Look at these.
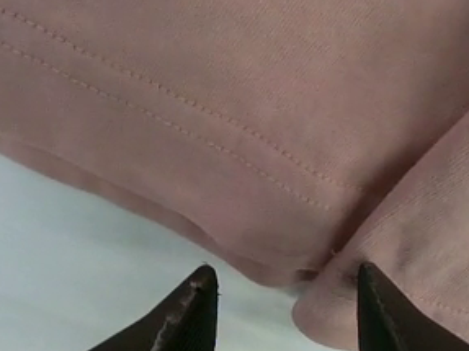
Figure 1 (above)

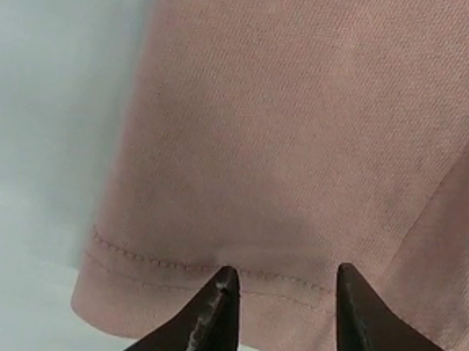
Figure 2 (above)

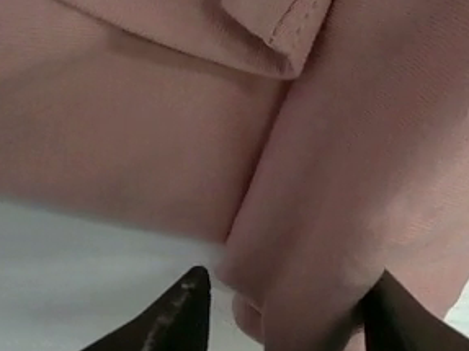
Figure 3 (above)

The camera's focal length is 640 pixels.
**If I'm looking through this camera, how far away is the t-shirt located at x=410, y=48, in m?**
0.111

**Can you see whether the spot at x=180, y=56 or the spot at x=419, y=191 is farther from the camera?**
spot at x=180, y=56

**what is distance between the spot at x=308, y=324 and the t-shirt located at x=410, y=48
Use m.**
0.059

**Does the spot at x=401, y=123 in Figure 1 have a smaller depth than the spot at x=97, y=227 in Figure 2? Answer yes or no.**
yes

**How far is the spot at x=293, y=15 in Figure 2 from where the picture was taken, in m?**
0.134

